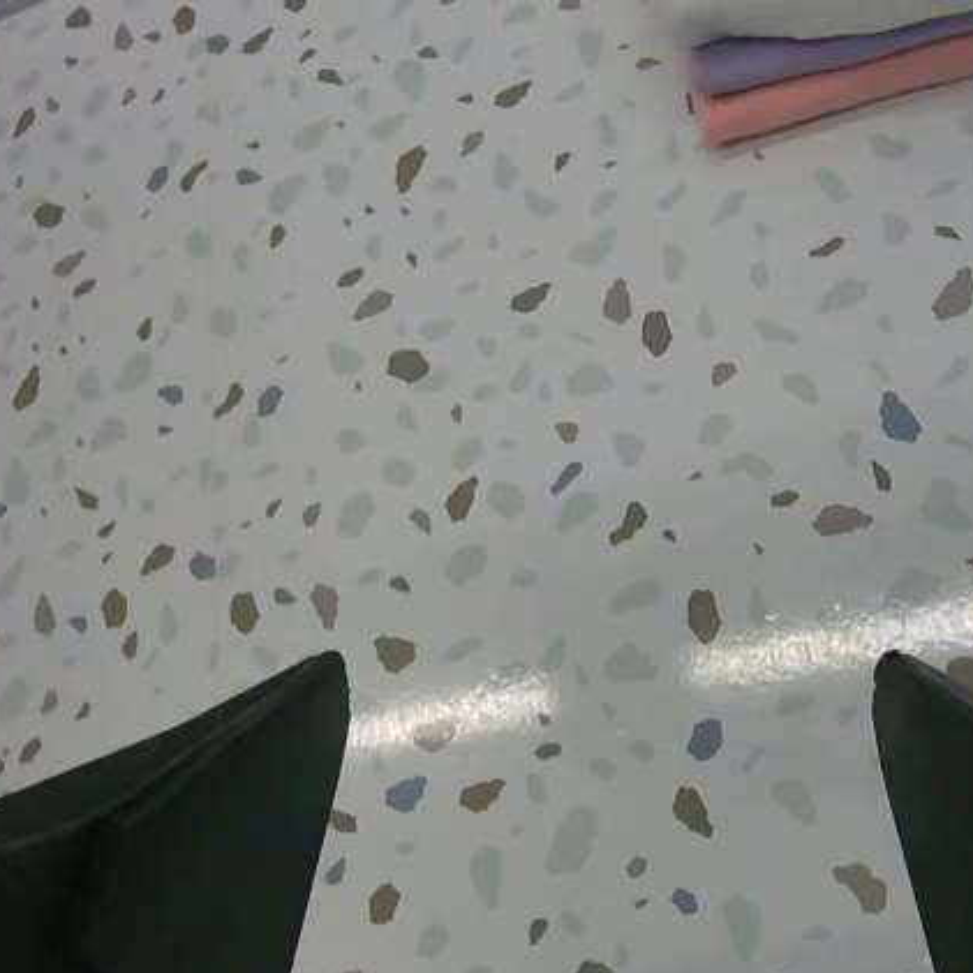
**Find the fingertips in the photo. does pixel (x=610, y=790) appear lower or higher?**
Lower.

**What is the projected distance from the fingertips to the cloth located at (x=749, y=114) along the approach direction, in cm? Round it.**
Around 29 cm.

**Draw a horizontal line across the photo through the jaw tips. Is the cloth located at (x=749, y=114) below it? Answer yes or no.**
No.

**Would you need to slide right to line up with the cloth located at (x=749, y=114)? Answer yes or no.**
Yes.

